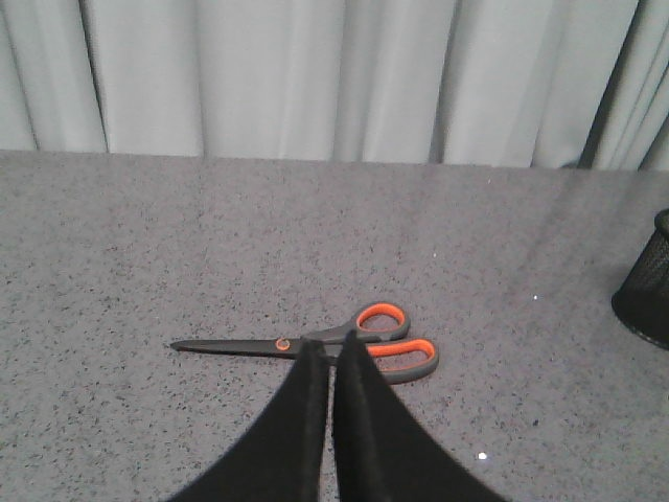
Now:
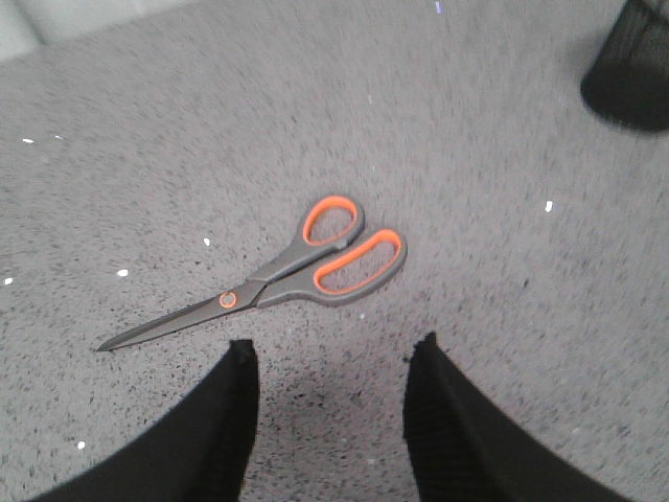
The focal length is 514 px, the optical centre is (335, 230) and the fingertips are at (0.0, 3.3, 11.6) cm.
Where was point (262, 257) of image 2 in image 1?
[318, 329]
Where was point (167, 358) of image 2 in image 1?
[219, 370]
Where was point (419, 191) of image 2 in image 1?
[459, 327]
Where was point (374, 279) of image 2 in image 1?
[404, 370]
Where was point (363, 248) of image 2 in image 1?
[402, 347]
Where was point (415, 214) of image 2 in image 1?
[451, 341]
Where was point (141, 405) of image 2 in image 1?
[186, 395]
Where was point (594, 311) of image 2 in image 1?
[592, 465]
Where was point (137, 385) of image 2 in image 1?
[188, 381]
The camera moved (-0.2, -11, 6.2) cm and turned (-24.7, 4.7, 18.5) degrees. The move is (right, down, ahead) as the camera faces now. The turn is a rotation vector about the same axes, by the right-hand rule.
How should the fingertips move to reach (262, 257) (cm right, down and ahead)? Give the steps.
Match in image 1: (318, 329)
Lens distortion: small
Corrected for the turn = (318, 329) rotated by (24.7, -4.7, -18.5) degrees = (272, 115)
Disparity in y = 115 − 257 = -142 px
Pixels from centre = 115 − 230 = -115 px
Depth = (focal length × move down − pixels from centre × move ahead) ÷ disparity = (514 × (-11) − (-115) × 6.2) ÷ (-142) = (-5654 − (-713)) ÷ (-142) = -4941 ÷ (-142) = 34.8 cm
Right of the camera = (x − centre x) × depth ÷ focal length = (262 − 335) × 34.8 ÷ 514 = -4.9 cm
Down from the camera = (y − centre y) × depth ÷ focal length = (257 − 230) × 34.8 ÷ 514 = 1.8 cm
From the fingertips = (right, down, depth) − fingertips = (-4.9, 1.8, 34.8) − (0.0, 3.3, 11.6) = (-4.9, -1.5, 23.2) cm
Would the fingertips close on that exact spot? no
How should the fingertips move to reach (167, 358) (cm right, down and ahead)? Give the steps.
Match in image 1: (219, 370)
Lens distortion: small
Corrected for the turn = (219, 370) rotated by (24.7, -4.7, -18.5) degrees = (194, 185)
Disparity in y = 185 − 358 = -173 px
Pixels from centre = 185 − 230 = -45 px
Depth = (focal length × move down − pixels from centre × move ahead) ÷ disparity = (514 × (-11) − (-45) × 6.2) ÷ (-173) = (-5654 − (-279)) ÷ (-173) = -5375 ÷ (-173) = 31.1 cm
Right of the camera = (x − centre x) × depth ÷ focal length = (167 − 335) × 31.1 ÷ 514 = -10.2 cm
Down from the camera = (y − centre y) × depth ÷ focal length = (358 − 230) × 31.1 ÷ 514 = 7.7 cm
From the fingertips = (right, down, depth) − fingertips = (-10.2, 7.7, 31.1) − (0.0, 3.3, 11.6) = (-10.2, 4.4, 19.5) cm
Would the fingertips close on that exact spot? no
